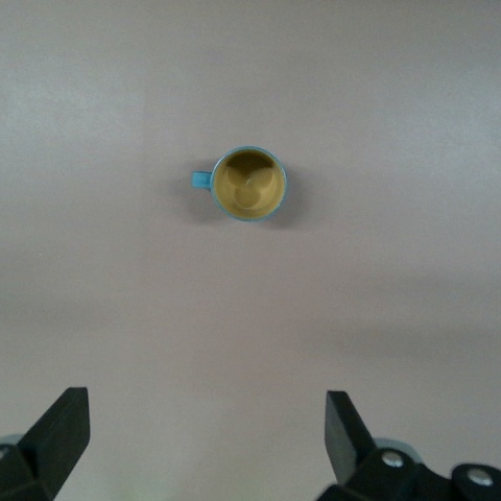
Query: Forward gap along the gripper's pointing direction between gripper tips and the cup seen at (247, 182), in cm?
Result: About 38.4cm along the axis.
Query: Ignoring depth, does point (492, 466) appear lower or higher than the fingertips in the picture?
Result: Point (492, 466) is lower in the picture.
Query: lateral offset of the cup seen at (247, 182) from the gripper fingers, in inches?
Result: 1.1in to the right, more or less.
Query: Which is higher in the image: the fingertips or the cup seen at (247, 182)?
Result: In the image, the cup seen at (247, 182) appears higher than the fingertips.
